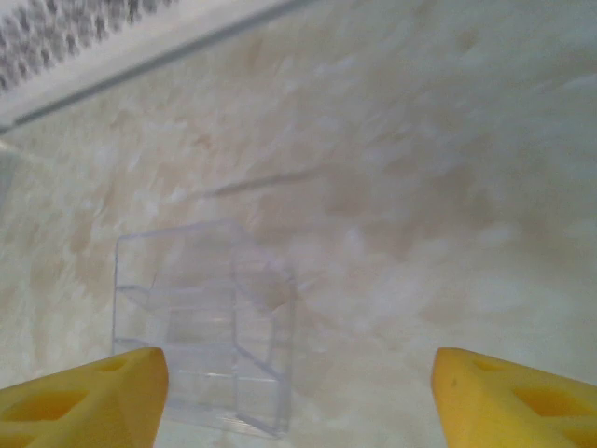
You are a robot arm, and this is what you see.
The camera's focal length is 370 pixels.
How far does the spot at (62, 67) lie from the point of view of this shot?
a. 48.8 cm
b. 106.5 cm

a

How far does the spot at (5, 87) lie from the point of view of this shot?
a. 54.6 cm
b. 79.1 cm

a

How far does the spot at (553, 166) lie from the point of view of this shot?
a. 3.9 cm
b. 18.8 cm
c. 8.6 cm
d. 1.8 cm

b

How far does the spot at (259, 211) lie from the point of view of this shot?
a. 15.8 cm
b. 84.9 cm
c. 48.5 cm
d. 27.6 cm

d

